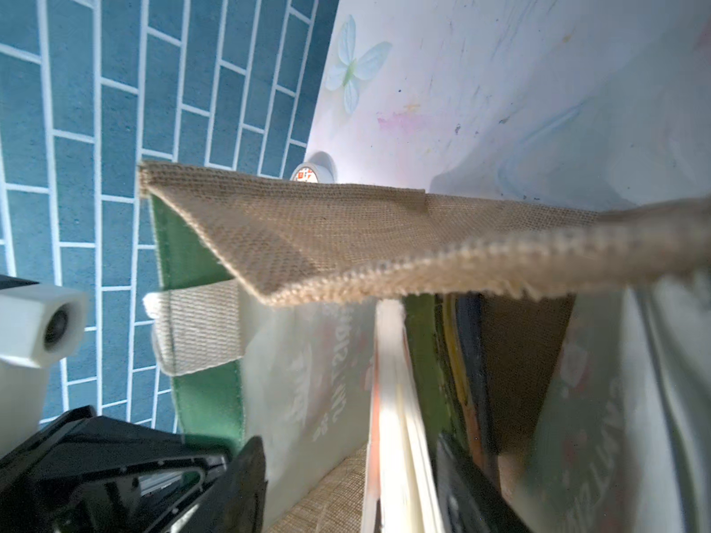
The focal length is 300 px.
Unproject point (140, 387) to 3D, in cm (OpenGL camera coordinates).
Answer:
(-38.4, -20.2, -50.7)

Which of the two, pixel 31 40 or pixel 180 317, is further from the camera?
pixel 31 40

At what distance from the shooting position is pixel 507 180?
0.267 metres

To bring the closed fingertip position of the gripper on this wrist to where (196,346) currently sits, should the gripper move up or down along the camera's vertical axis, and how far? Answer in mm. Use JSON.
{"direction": "up", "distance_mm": 20}

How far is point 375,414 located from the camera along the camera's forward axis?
10.5cm

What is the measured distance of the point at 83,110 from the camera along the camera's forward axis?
318mm

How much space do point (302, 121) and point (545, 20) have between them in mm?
338

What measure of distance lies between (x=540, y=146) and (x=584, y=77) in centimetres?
4.8

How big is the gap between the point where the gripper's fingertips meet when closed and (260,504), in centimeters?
2.9

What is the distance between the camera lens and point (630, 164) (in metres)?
0.213

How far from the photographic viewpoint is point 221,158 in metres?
0.432

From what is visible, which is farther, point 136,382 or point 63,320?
point 136,382

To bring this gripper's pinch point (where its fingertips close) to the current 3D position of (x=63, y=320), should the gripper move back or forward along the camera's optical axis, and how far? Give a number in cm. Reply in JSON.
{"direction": "forward", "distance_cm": 2.8}

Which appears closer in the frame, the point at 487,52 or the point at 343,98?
the point at 487,52

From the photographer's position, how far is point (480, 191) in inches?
11.11

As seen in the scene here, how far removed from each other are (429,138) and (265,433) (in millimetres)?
291

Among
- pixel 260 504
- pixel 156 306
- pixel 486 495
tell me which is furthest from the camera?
pixel 156 306

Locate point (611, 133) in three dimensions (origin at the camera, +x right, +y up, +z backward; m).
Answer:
(0.176, 0.086, -0.219)

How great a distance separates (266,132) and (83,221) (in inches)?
10.57

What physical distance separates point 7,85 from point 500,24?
0.463m

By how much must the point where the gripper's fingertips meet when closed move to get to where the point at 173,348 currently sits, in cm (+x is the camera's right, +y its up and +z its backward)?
(-7.3, 2.0, -2.8)

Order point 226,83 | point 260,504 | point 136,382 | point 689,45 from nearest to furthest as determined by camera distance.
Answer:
point 260,504 < point 689,45 < point 226,83 < point 136,382

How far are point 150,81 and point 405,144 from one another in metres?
0.306

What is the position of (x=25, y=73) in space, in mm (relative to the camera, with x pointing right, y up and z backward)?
(-324, 177, -280)

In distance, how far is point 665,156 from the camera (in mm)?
201

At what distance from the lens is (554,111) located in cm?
24.3

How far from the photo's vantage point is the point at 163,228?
10.9 cm
